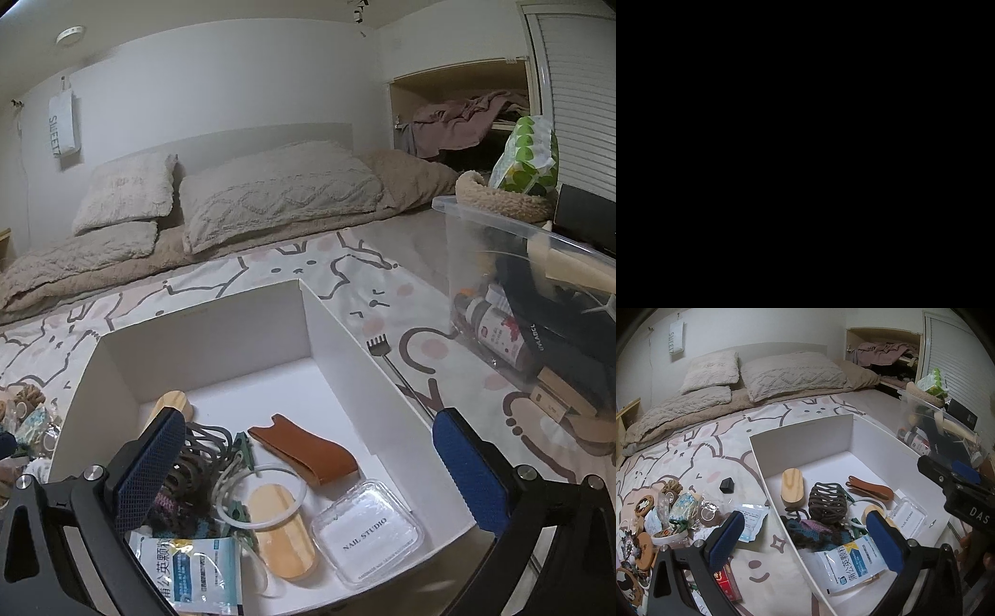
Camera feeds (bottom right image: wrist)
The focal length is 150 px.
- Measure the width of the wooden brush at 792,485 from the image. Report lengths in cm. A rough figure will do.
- I'd say 4 cm.
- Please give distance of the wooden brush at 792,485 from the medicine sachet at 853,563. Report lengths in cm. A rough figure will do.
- Looks like 18 cm.
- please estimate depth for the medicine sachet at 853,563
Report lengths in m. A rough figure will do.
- 0.16 m or so.
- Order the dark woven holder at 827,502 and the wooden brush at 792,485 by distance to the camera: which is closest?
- It looks like the dark woven holder is nearer.
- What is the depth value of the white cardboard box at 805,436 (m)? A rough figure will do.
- Somewhere near 0.31 m.
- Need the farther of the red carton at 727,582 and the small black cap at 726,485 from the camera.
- I'd go with the small black cap.
